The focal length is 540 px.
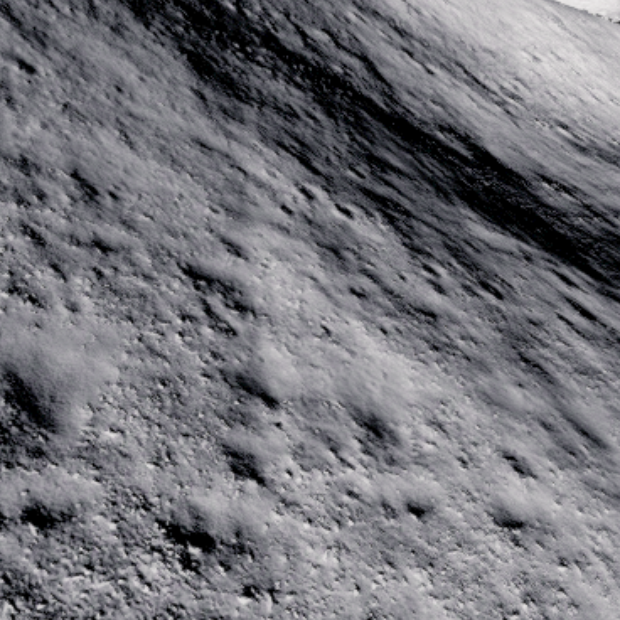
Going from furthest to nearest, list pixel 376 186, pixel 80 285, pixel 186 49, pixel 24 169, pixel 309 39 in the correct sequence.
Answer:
pixel 309 39, pixel 186 49, pixel 376 186, pixel 24 169, pixel 80 285

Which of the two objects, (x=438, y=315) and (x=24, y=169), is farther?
(x=438, y=315)

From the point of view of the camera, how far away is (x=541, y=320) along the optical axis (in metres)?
11.2

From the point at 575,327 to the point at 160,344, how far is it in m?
8.74

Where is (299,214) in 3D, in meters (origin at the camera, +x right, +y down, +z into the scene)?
(-0.15, -1.97, 11.19)

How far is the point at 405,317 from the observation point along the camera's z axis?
976 cm

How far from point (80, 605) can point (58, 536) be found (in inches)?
27.4

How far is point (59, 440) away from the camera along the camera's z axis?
20.8 feet

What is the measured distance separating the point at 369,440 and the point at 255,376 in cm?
185

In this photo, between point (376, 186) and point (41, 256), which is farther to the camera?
point (376, 186)

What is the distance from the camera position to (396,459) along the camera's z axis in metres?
7.42

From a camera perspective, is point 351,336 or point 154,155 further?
point 154,155

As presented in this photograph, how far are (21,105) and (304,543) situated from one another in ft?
29.3

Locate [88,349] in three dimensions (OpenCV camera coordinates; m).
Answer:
(-2.67, 0.48, 7.26)

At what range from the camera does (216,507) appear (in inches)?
249

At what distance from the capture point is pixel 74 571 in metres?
5.52

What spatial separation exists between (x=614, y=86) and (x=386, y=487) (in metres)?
41.4

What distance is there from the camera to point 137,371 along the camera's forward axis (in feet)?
23.8

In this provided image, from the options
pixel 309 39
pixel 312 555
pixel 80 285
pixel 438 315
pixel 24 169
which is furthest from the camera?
pixel 309 39

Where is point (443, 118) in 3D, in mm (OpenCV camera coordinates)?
(5512, -7800, 21133)

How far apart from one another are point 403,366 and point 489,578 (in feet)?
11.1

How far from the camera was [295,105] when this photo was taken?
15275mm

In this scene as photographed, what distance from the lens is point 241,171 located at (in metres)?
11.7
